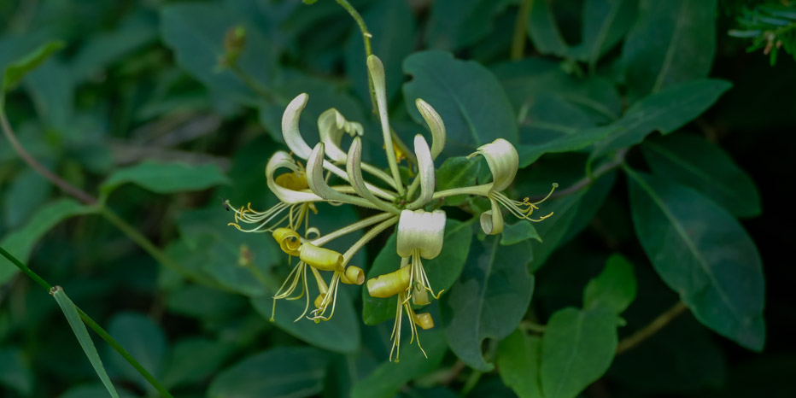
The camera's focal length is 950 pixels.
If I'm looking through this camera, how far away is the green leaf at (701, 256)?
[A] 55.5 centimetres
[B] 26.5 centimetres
[B]
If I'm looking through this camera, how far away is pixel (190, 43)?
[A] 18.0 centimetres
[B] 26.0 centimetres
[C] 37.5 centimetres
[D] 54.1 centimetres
[C]
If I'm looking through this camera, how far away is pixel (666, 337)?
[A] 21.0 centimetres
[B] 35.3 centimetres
[B]
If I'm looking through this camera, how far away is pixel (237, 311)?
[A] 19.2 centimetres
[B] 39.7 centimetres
[B]
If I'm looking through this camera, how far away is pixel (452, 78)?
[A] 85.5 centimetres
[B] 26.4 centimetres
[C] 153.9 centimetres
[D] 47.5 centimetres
[B]
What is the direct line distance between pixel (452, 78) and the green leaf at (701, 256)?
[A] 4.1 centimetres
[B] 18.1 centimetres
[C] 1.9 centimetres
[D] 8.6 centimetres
[D]
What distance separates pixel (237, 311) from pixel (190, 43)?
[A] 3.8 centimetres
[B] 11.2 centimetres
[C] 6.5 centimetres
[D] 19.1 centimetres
[B]
